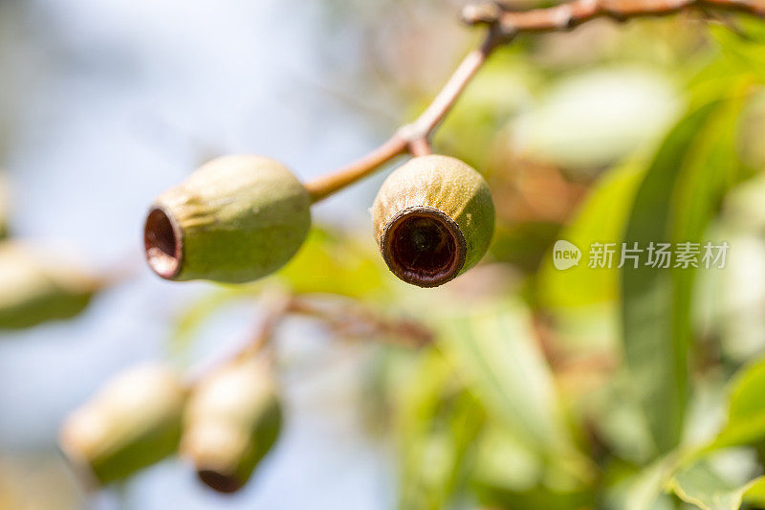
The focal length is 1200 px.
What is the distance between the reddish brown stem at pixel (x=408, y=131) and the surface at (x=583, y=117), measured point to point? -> ~4.3 in
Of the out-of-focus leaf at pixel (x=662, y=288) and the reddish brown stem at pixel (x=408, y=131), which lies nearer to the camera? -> the reddish brown stem
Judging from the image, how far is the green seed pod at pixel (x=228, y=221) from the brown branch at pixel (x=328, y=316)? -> ~3.9 in
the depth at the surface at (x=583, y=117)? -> ~11.0 in
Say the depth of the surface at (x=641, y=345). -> ~8.5 in
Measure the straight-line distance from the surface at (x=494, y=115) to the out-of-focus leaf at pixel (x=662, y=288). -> ~4.3 in
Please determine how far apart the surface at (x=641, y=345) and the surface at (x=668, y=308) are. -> ~0.3 in
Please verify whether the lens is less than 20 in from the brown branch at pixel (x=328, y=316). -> yes
